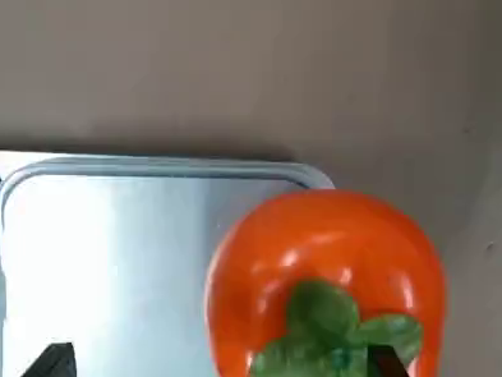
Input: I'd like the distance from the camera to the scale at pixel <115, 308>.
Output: 22.2 cm
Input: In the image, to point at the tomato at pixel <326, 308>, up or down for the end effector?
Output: up
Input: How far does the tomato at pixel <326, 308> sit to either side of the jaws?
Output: right 3.1 cm
